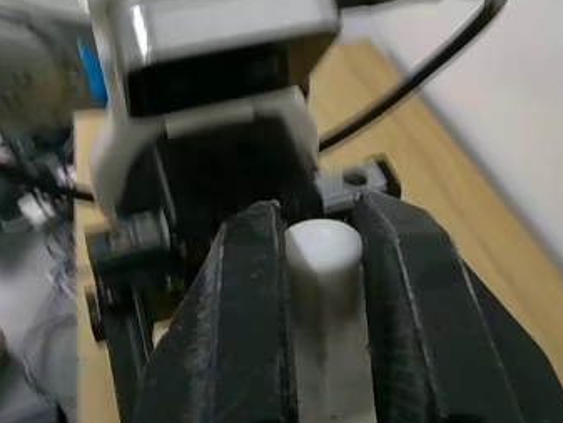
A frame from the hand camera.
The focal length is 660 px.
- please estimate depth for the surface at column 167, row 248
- 151 millimetres.
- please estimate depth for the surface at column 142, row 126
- 157 millimetres.
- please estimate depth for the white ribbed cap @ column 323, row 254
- 94 millimetres.
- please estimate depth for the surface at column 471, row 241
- 429 millimetres.
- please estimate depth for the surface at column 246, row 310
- 71 millimetres.
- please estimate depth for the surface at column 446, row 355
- 66 millimetres.
